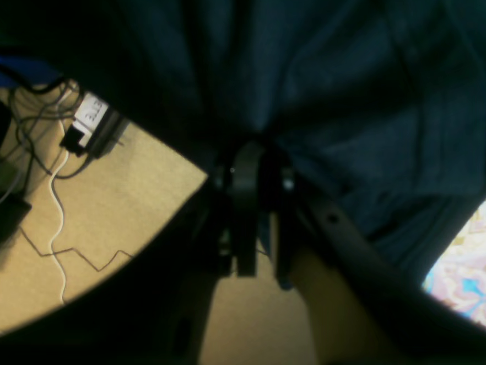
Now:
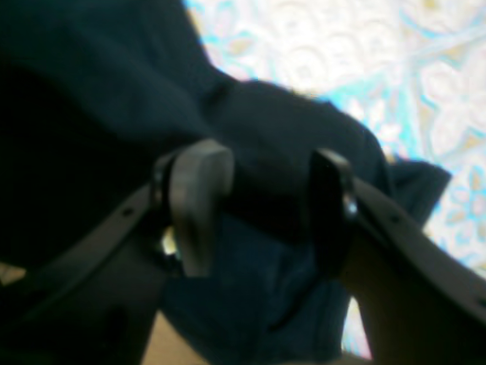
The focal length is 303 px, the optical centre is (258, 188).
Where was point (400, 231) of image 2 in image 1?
on the gripper
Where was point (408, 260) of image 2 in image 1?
on the gripper
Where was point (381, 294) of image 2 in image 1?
on the gripper
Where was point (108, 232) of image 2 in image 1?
on the gripper
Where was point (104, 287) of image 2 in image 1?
on the gripper
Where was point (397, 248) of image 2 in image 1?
on the gripper
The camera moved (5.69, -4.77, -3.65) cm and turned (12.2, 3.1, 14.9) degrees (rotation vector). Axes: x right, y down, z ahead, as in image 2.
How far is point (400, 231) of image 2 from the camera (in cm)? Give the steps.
Match in image 1: it moves with the camera, so can't triangulate
Depth by eye ≈ 7.5 cm
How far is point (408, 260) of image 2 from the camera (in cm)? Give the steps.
Match in image 1: it moves with the camera, so can't triangulate
Depth by eye ≈ 6.5 cm
